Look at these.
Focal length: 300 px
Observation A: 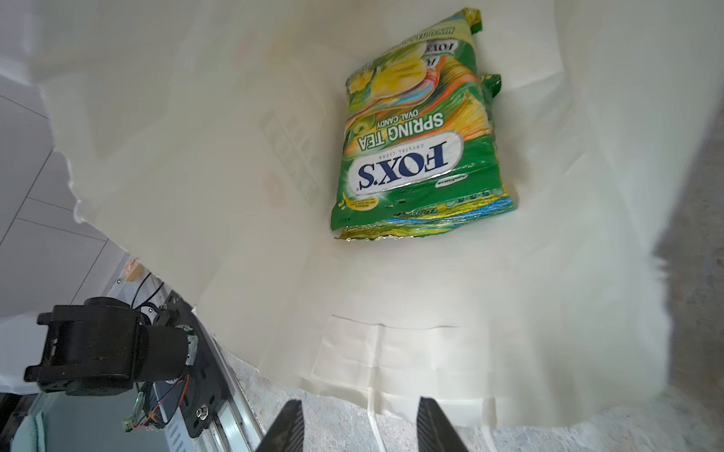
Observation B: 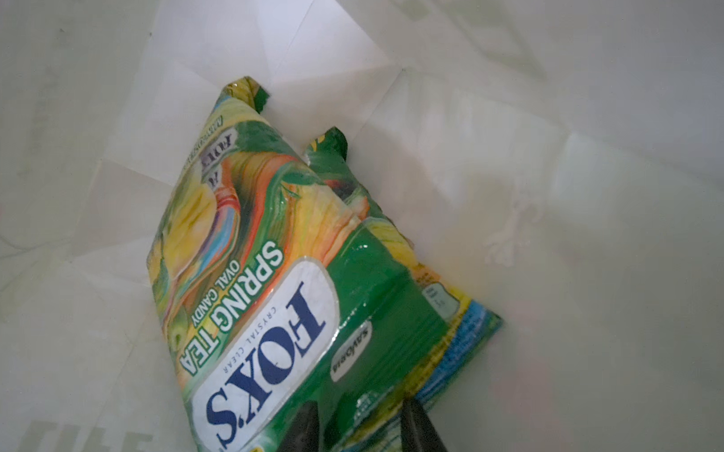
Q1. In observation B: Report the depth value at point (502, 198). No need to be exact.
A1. About 13 cm

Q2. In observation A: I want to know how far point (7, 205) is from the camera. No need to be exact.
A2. About 46 cm

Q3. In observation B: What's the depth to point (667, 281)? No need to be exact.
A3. About 10 cm

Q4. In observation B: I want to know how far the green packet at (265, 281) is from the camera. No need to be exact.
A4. About 10 cm

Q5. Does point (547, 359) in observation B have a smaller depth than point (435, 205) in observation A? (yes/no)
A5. Yes

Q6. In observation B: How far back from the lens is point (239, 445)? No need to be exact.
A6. About 10 cm

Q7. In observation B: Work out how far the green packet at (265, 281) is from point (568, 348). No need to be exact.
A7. About 12 cm

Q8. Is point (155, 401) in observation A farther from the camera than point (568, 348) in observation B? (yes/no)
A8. Yes

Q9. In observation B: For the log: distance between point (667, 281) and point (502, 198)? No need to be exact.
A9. About 6 cm

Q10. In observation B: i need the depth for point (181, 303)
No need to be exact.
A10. About 12 cm

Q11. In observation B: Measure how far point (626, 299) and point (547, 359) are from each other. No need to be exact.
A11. About 3 cm

